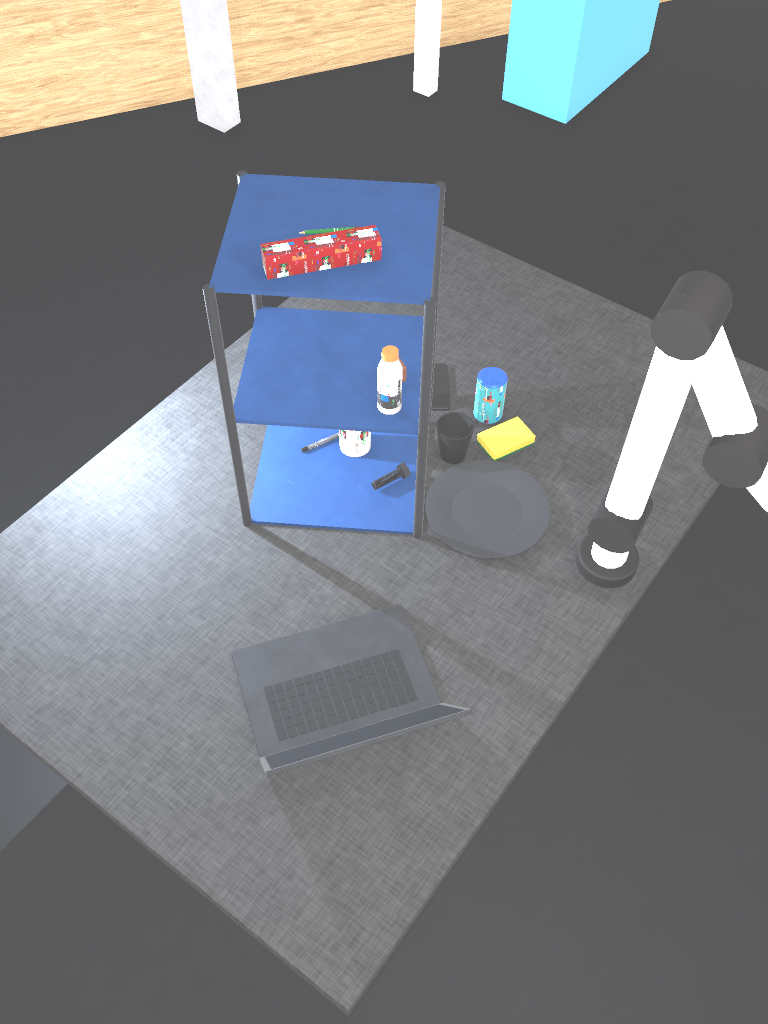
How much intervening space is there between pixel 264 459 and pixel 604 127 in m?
2.911

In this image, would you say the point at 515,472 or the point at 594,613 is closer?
the point at 594,613

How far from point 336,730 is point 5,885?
1.092 metres

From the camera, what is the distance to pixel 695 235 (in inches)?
153.61

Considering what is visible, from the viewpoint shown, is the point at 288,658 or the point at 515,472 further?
the point at 515,472

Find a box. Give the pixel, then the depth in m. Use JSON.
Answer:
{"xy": [321, 252], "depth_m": 1.622}

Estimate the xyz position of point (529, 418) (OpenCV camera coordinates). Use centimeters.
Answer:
(33.2, -21.3, 230.4)

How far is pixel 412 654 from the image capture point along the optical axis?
191.1cm

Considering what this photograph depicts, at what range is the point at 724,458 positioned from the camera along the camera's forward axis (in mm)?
1582

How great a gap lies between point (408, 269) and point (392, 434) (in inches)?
25.46

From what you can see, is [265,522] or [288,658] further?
[265,522]

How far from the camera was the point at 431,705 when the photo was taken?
1.846 m

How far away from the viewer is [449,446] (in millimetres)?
2164

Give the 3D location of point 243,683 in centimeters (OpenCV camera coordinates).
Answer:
(-26.0, 31.8, 187.1)

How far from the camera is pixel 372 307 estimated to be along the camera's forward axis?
253.4 centimetres

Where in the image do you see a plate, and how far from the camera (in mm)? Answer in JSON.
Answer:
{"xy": [487, 509], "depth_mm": 2136}

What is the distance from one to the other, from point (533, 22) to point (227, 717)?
3441mm

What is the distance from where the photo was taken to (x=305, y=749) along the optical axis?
171.4cm

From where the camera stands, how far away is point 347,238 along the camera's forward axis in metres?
1.631
